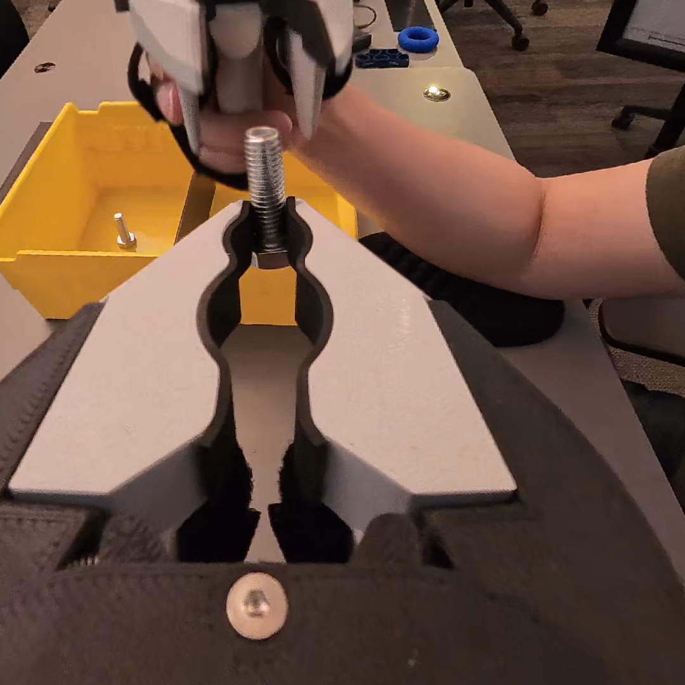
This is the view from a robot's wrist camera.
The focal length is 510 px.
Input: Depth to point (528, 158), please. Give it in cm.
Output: 172.6cm.
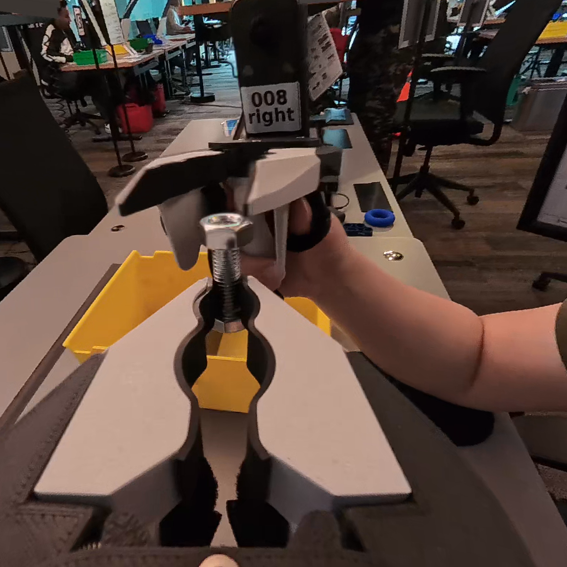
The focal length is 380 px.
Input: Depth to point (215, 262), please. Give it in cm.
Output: 12.7cm.
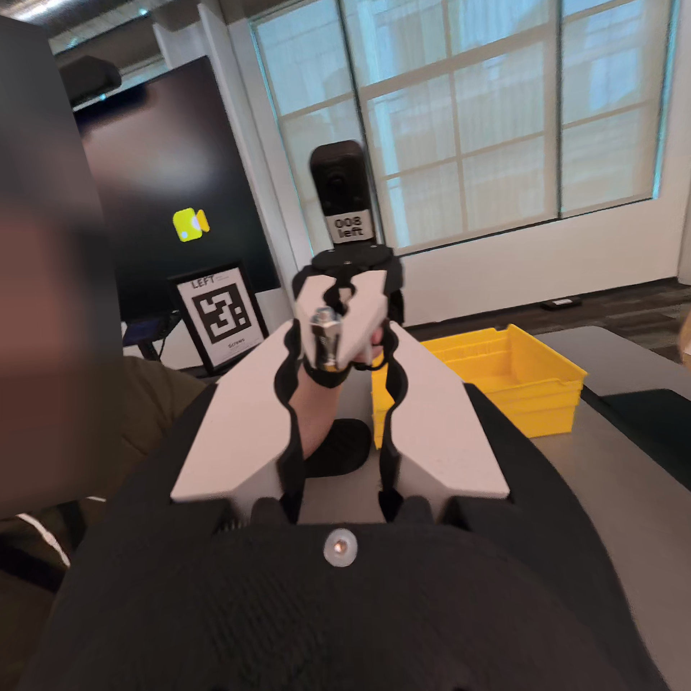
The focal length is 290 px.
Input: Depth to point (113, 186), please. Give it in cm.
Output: 138.8cm.
